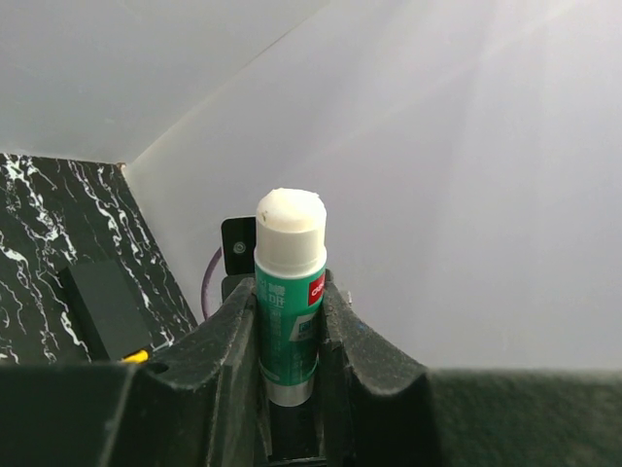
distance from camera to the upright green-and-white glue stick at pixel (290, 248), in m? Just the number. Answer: 0.106
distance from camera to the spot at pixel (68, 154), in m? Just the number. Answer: 0.762
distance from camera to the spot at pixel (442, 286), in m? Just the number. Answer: 0.750
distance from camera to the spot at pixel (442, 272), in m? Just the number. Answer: 0.748
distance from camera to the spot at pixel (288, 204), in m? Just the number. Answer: 0.104
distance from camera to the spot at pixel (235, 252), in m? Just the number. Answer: 0.281
